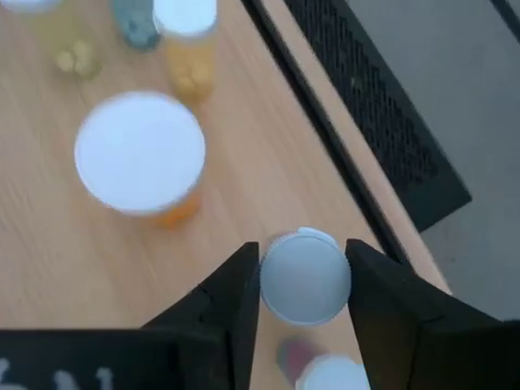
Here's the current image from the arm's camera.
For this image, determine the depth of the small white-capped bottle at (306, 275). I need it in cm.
Approximately 9.9 centimeters.
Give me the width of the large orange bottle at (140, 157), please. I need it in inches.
Around 1.7 inches across.
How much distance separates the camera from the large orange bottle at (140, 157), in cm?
About 12.2 centimeters from the camera.
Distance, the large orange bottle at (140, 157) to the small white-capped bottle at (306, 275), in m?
Approximately 0.070 meters.
